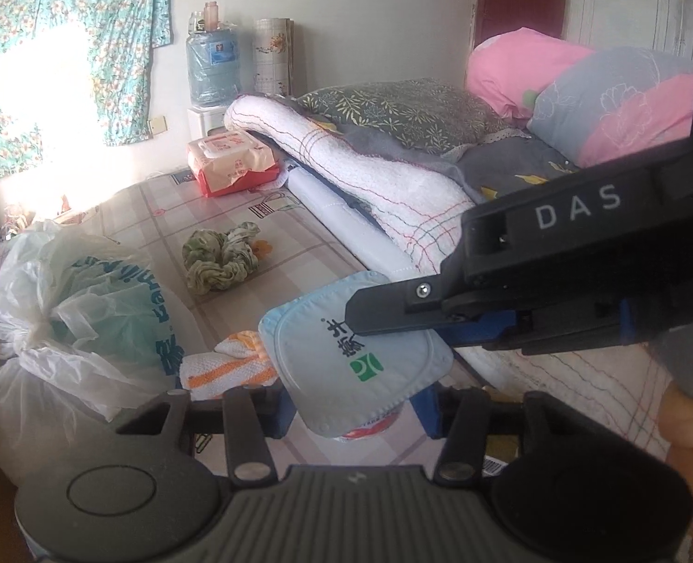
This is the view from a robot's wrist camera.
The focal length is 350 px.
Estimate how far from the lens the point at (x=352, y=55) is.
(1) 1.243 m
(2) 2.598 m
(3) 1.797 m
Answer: 3
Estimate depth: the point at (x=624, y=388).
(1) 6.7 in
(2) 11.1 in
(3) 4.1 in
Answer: 1
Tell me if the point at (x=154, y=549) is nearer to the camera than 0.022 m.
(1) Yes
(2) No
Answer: 2
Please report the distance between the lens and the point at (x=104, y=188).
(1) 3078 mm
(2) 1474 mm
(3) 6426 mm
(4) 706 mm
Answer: 2
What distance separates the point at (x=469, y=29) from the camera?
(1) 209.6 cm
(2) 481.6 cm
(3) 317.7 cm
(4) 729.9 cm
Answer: 1
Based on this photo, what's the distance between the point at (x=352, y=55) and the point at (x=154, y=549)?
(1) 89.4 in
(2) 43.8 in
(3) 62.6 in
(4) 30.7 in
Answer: 1
